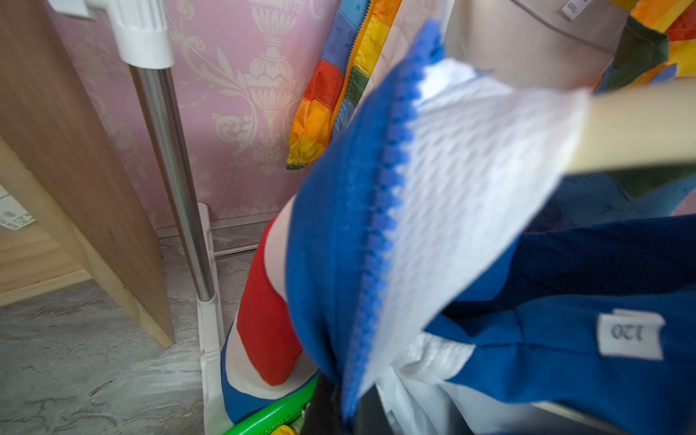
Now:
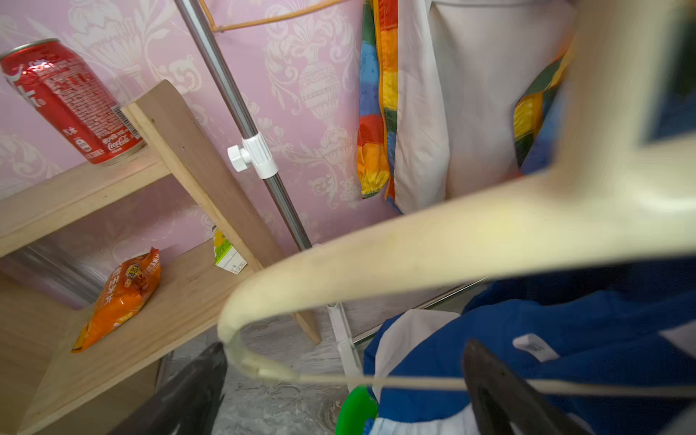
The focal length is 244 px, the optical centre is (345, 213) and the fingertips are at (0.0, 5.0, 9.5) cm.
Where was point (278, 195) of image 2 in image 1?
[159, 110]
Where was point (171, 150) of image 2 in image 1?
out of view
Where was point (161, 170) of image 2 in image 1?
out of view
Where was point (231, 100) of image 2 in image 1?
out of view
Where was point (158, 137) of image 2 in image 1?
out of view
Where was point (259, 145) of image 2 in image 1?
out of view
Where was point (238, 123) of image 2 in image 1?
out of view
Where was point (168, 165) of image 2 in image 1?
out of view
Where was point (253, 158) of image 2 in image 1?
[117, 7]
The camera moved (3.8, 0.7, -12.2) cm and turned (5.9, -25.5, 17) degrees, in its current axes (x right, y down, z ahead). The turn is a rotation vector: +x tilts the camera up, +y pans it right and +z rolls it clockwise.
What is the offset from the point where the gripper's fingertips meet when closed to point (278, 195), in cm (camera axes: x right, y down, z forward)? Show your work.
Same point in image 1: (159, 110)
Lens distortion: small
With the camera's turn undone = (159, 110) rotated by (-5.9, 25.5, -17) degrees = (283, 187)
Shift in y = 187 - 195 = -8 px, too small to triangulate
Depth ~ 33.7 cm
Right of the camera = (x - centre x) * depth / focal length = (278 - 345) * 33.7 / 244 = -9.3 cm
Down from the camera = (y - centre y) * depth / focal length = (195 - 213) * 33.7 / 244 = -2.5 cm
From the fingertips = (right, down, depth) - fingertips = (-9.3, -2.5, 33.7) - (0.0, 5.0, 9.5) = (-9.3, -7.5, 24.2) cm
Between the fingers? no
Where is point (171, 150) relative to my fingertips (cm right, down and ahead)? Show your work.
Same point in image 1: out of view, so can't triangulate
Depth ~ 24.2 cm
Right of the camera ~ -17.3 cm
Down from the camera ~ -5.9 cm
From the fingertips = (right, down, depth) - fingertips = (-17.3, -5.9, 24.2) - (0.0, 5.0, 9.5) = (-17.3, -10.9, 14.7) cm
Between the fingers? no
